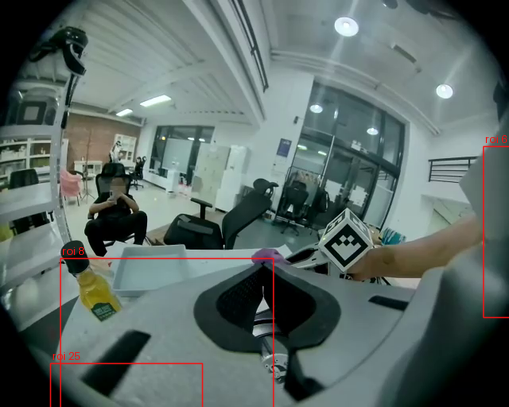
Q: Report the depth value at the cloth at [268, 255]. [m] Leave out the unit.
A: 0.26
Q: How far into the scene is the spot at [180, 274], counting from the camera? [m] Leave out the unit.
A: 0.27
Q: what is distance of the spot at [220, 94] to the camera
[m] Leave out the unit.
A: 2.04
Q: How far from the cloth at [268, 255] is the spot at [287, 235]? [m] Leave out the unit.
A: 2.44
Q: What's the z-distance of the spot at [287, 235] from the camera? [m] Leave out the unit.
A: 2.55
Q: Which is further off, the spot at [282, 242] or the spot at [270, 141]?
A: spot at [270, 141]
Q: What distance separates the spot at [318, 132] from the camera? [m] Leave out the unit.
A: 2.80
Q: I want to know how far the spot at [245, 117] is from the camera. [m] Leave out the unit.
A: 2.83
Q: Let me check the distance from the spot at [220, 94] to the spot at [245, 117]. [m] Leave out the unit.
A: 0.93
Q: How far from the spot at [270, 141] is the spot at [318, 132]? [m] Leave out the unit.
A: 1.36
